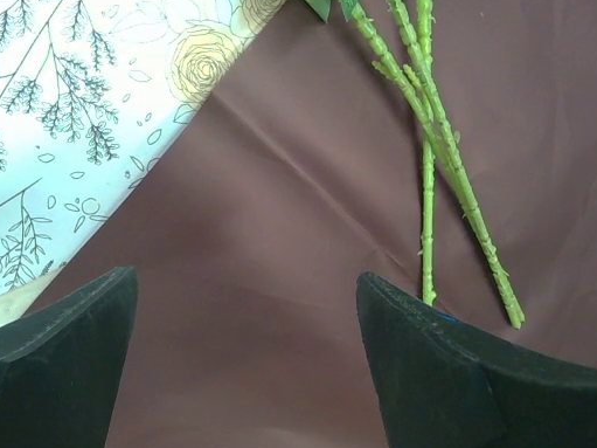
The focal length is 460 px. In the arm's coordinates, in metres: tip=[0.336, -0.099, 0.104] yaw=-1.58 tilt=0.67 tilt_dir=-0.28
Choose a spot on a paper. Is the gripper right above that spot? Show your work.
Paper: at (49, 64)
Where the gripper would land: (213, 222)
Offset right in the picture ~ -0.071 m
Offset up in the picture ~ 0.073 m
Picture right, in the arm's axes = (cos(yaw), sin(yaw)) = (cos(-1.58), sin(-1.58)) = (-0.009, -1.000)
Picture up, in the arm's axes = (-sin(yaw), cos(yaw)) = (1.000, -0.009)
Move = offset right * picture right + offset up * picture up = -0.071 * (-0.009, -1.000) + 0.073 * (1.000, -0.009) = (0.074, 0.070) m
Goal = tip + move = (0.336, -0.099) + (0.074, 0.070) = (0.410, -0.029) m
Length of the move = sqrt(0.074**2 + 0.070**2) = 0.102 m
Lined up (within 0.02 m)? 0.102 >= 0.02, so no
